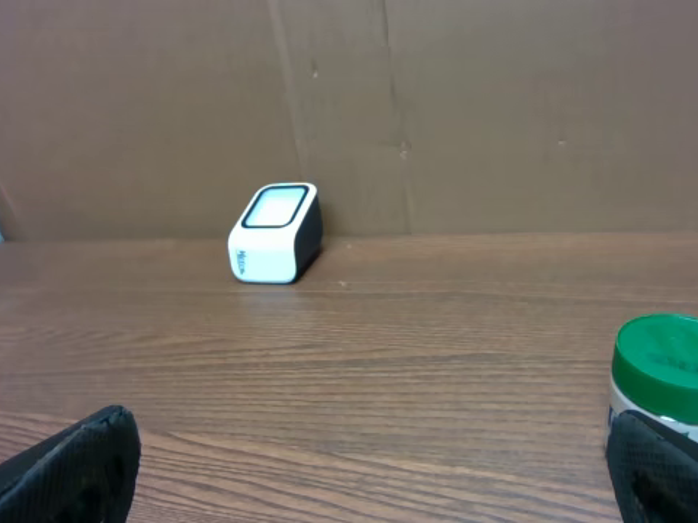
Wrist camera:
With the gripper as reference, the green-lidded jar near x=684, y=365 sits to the right.
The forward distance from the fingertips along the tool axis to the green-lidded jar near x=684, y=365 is 12.7 cm.
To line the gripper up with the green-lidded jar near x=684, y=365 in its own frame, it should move 15.5 cm to the right and 8.0 cm down.
